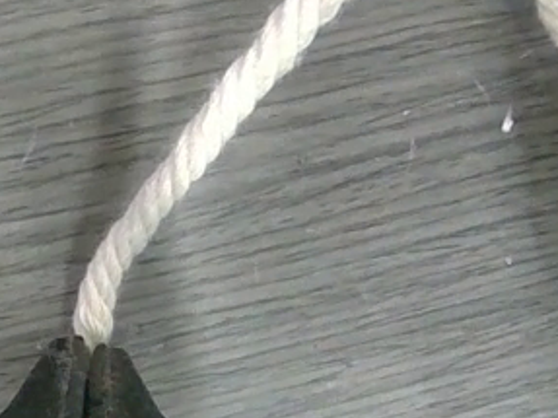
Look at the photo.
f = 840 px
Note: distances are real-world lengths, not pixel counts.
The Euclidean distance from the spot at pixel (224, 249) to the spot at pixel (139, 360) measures 2.5 cm.
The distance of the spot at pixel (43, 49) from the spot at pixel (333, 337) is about 7.5 cm.
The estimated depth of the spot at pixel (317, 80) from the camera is 15.9 cm.
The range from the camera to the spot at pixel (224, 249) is 15.4 cm.
